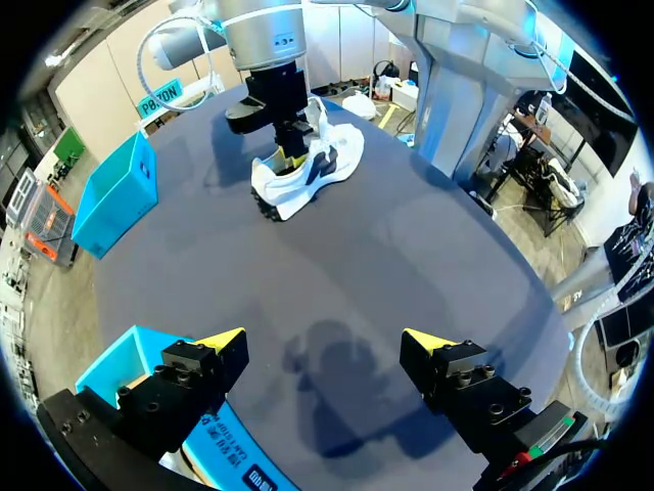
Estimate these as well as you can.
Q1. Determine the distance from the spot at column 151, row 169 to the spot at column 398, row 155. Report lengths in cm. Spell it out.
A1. seventy-five centimetres

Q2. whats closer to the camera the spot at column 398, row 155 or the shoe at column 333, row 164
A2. the shoe at column 333, row 164

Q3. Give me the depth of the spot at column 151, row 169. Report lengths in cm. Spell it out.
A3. fifty centimetres

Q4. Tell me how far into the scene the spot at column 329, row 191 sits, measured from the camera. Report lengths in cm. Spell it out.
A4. forty-three centimetres

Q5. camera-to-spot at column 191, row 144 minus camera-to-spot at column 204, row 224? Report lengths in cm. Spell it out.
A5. sixteen centimetres

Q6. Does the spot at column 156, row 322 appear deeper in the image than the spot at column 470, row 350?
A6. yes

